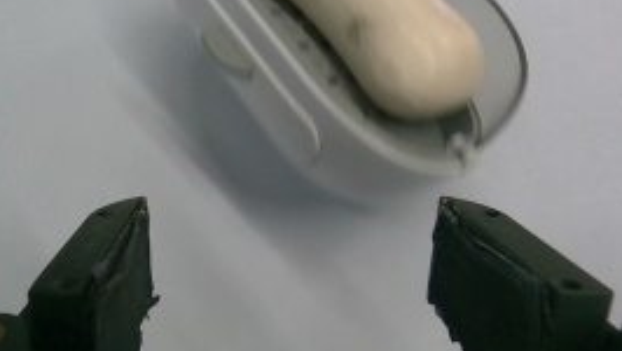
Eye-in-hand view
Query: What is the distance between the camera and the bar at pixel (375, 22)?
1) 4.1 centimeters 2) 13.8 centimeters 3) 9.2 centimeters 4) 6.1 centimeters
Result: 2
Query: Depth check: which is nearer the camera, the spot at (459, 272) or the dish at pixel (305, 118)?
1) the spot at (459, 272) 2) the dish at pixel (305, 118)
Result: 1
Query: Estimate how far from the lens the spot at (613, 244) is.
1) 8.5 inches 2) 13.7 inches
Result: 1
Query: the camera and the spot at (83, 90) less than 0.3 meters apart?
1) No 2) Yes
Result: 2
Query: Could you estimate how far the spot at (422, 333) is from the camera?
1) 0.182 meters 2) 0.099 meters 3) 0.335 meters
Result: 1
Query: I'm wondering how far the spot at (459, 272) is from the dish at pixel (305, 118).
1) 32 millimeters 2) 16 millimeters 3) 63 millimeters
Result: 3
